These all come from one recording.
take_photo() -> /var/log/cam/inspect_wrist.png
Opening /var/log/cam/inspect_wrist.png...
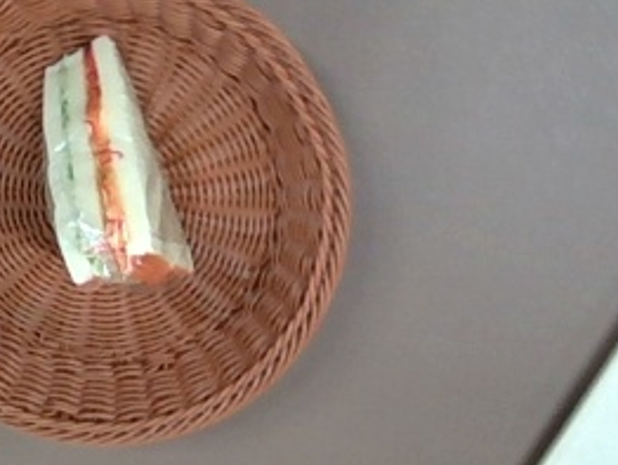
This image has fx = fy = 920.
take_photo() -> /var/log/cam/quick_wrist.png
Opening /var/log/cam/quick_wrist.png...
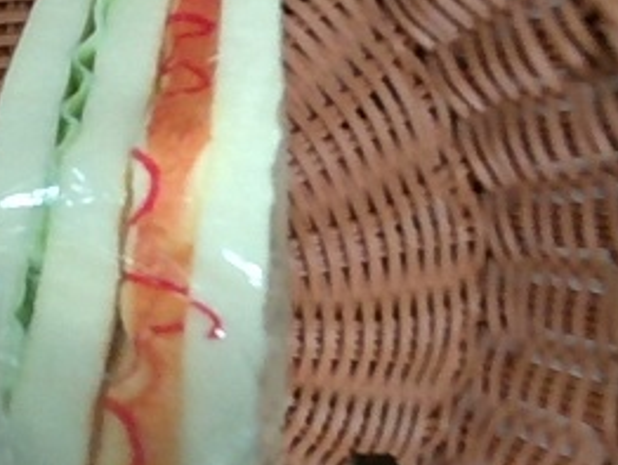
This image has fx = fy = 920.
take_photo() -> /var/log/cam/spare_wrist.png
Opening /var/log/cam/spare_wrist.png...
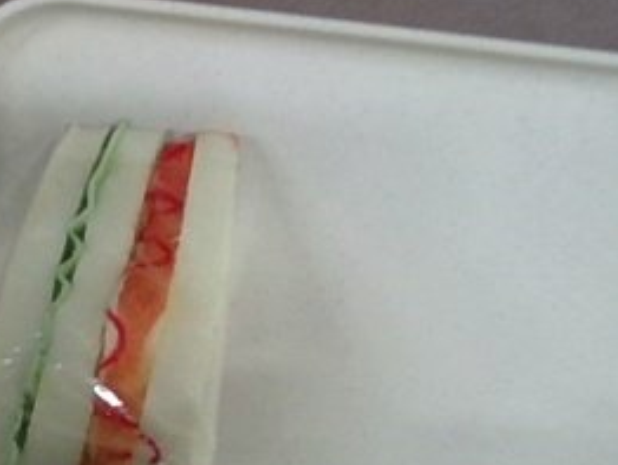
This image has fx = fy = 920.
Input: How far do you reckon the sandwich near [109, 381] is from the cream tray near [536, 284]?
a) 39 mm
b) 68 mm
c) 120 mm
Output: c) 120 mm
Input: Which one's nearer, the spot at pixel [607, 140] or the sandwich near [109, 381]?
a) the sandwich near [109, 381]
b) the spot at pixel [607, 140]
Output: a) the sandwich near [109, 381]
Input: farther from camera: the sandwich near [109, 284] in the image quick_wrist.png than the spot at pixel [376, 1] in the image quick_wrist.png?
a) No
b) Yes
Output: a) No
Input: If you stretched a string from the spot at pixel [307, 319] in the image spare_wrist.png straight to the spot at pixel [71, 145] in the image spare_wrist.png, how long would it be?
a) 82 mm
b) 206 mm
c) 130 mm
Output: a) 82 mm
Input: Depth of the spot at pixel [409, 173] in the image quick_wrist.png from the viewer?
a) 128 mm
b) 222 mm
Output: b) 222 mm
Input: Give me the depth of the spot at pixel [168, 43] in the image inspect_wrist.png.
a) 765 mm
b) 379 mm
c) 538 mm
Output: c) 538 mm
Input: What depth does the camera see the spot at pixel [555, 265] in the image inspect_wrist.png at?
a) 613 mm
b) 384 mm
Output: a) 613 mm
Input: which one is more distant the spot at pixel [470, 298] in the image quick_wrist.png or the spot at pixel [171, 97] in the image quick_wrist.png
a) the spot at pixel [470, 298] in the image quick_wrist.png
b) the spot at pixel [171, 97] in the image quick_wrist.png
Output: a) the spot at pixel [470, 298] in the image quick_wrist.png
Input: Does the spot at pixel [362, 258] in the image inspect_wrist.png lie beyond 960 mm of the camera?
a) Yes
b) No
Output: b) No
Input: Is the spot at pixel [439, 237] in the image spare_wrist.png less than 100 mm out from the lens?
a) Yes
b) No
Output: b) No
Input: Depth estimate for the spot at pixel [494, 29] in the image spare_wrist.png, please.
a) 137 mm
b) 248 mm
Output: b) 248 mm
